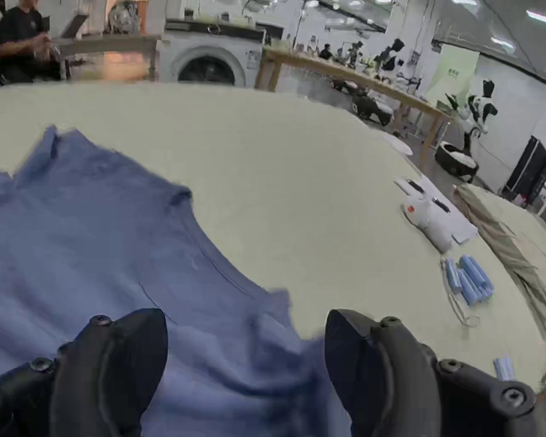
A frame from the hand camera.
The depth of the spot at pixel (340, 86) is 5718 millimeters.
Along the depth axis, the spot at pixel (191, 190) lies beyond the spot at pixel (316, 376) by 152 millimeters.
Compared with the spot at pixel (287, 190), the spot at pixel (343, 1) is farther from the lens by 4755 millimeters.
